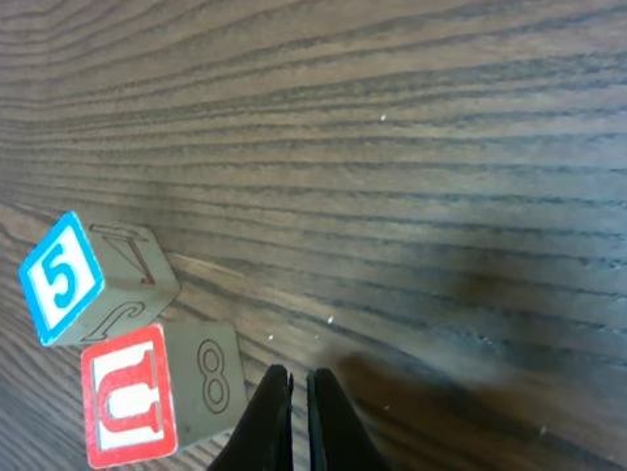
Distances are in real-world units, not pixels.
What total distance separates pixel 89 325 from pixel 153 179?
2.25 inches

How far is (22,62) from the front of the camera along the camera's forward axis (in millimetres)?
210

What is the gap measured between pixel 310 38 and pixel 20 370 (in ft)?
0.558

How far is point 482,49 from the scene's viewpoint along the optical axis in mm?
111

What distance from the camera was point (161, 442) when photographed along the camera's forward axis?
0.097 meters

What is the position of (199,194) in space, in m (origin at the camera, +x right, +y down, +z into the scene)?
(-0.039, -0.014, 0.145)

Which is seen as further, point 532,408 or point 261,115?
point 261,115

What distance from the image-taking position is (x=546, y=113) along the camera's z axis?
102 millimetres

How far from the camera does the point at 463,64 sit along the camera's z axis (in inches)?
4.45

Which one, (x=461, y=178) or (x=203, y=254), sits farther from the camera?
(x=203, y=254)

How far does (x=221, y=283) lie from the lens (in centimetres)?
13.4

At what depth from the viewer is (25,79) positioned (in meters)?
0.206

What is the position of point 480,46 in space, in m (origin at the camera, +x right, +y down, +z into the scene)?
(0.044, -0.050, 0.112)

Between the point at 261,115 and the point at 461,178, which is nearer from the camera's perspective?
the point at 461,178

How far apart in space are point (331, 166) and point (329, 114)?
1.7 cm

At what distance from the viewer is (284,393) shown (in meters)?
0.080

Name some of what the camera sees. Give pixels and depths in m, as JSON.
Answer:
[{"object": "blue cube", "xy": [60, 278], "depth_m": 0.122}, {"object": "red cube", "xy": [129, 395], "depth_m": 0.104}]

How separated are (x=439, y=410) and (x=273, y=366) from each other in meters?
0.042
